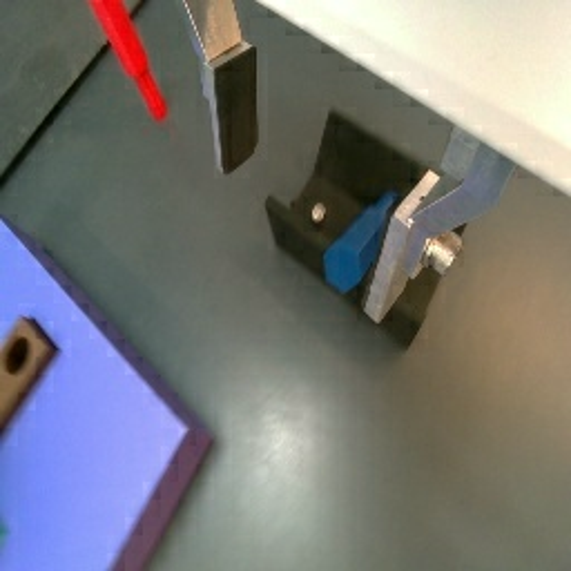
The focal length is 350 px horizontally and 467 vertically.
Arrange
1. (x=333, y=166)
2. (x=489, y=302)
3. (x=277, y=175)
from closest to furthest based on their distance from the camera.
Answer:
(x=489, y=302) < (x=333, y=166) < (x=277, y=175)

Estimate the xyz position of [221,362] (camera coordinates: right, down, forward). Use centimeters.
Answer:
(-4.3, 4.3, 26.8)

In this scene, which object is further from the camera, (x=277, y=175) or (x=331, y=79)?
(x=331, y=79)

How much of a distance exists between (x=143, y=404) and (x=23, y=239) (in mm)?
158

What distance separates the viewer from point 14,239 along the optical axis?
262mm

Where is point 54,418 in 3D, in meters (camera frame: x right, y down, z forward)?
(-0.141, 0.062, 0.218)

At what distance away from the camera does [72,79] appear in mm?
369

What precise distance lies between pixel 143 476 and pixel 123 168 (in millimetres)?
228

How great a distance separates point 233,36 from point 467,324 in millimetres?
211

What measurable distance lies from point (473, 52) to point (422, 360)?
0.207 meters

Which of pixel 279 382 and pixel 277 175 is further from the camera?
pixel 277 175

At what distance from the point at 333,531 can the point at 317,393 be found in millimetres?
68

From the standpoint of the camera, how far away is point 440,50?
0.067 metres

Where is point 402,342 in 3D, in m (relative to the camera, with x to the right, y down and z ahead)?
(0.087, 0.029, 0.245)

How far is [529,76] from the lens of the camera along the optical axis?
6.1cm

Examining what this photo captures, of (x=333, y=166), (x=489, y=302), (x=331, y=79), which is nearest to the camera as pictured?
(x=489, y=302)

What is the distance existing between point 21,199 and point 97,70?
0.132m

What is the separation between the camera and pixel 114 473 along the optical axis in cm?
20.3

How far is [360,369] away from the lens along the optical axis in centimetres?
25.2

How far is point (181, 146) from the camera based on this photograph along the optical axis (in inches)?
13.11

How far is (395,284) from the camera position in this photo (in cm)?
12.1

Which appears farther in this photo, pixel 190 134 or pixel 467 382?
pixel 190 134

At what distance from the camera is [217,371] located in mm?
267
